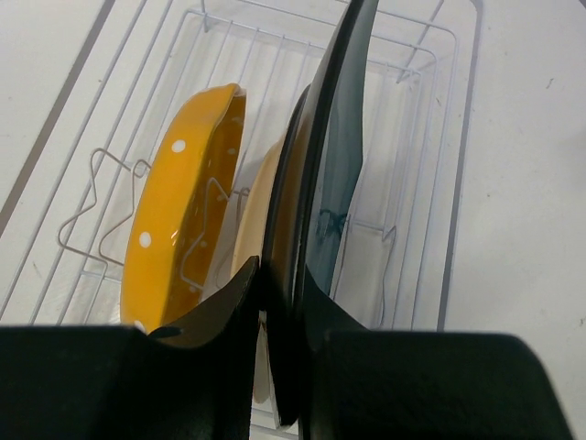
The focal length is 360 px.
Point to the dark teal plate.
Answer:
(341, 137)

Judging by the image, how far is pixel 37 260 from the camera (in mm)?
335

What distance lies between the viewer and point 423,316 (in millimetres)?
348

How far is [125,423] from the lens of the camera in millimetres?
35

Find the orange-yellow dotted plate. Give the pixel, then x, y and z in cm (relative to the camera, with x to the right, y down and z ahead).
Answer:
(179, 203), at (-5.1, -0.9, 16.2)

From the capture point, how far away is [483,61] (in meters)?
0.43

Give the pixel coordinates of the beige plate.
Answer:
(258, 206)

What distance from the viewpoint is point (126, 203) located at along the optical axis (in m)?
0.35

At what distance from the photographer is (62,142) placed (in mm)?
367

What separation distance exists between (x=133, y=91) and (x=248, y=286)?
36.0cm

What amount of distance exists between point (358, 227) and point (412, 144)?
0.383ft

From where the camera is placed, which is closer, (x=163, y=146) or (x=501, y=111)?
(x=163, y=146)

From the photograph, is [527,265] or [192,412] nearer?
[192,412]

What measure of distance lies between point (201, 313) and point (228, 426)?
26 mm

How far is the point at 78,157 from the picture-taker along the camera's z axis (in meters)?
0.36

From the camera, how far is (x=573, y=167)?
40.3cm

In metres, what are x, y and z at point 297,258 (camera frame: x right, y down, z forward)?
(0.002, 0.011, 0.104)

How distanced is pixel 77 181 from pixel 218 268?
171 mm

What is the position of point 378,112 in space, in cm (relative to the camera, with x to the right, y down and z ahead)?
(9.8, -12.4, 40.2)

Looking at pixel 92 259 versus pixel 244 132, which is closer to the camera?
pixel 92 259
